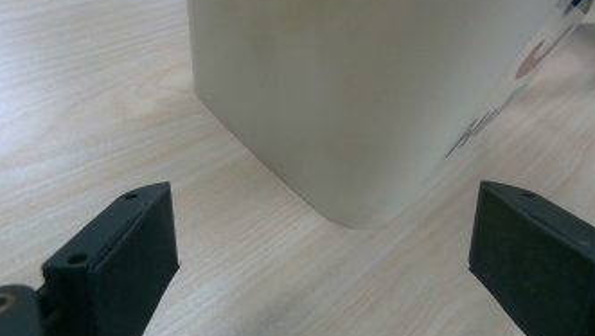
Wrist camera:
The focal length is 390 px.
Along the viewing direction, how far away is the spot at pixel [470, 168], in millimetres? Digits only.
221
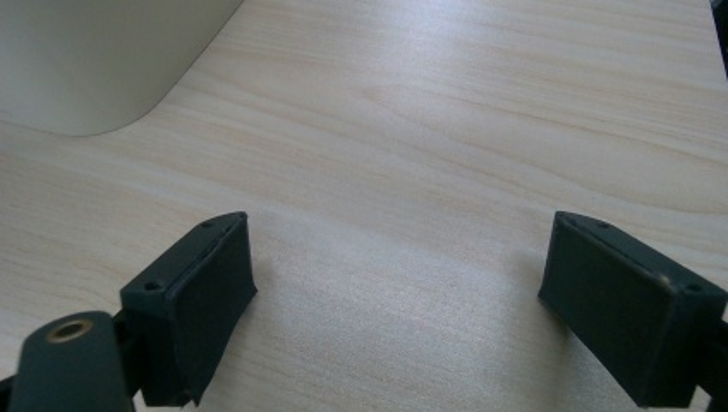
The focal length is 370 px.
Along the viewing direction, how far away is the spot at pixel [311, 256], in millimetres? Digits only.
109
